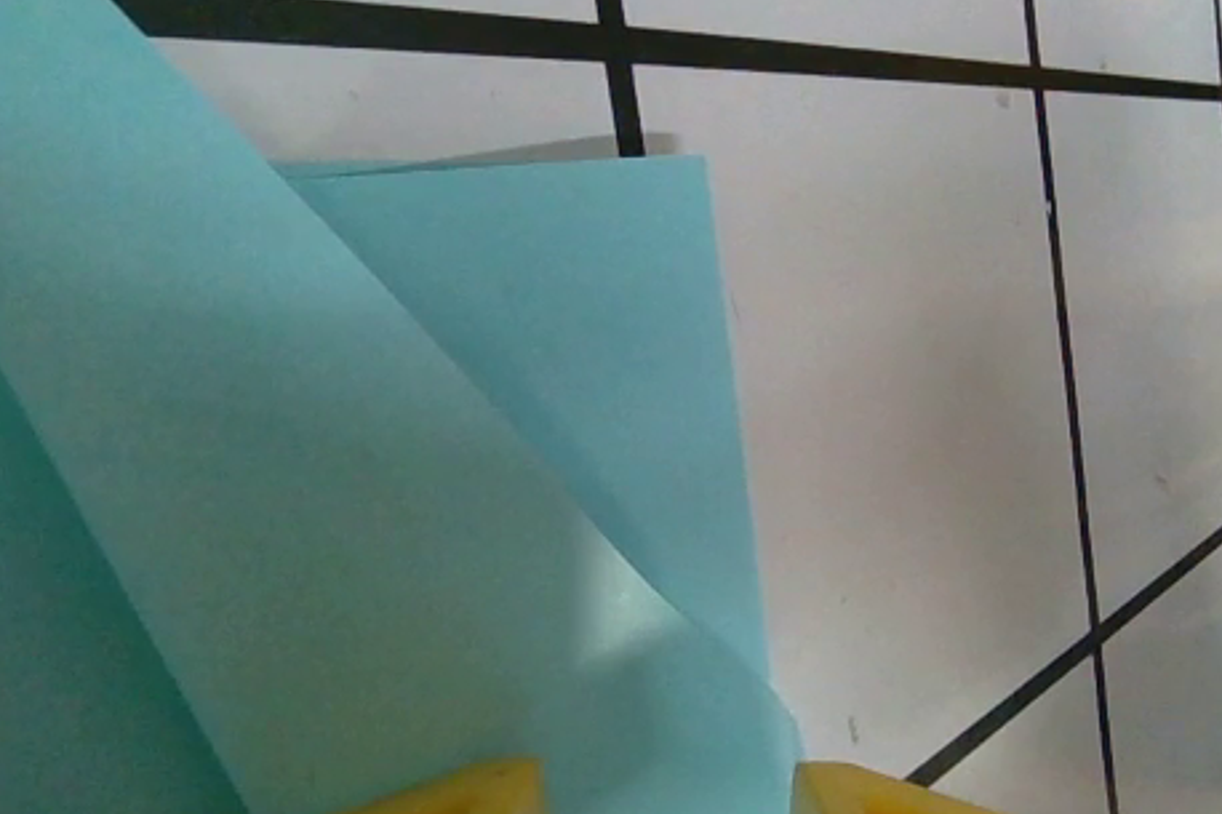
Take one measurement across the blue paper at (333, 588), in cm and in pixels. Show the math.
True size ≈ 3.4 cm
Edge pixels: (203, 725), (500, 414)
Size in the image = √((500 - 203)² + (725 - 414)²) = 430 px
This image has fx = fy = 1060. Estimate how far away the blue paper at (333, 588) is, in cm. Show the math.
Distance = focal length · true size / size in the image = 1060 · 3.4 / 430 = 8.4 cm
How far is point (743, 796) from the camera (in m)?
0.113
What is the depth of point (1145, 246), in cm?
21.3
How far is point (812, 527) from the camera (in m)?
0.134
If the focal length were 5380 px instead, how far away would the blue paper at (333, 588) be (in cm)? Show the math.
Distance = focal length · true size / size in the image = 5380 · 3.4 / 430 = 42.5 cm
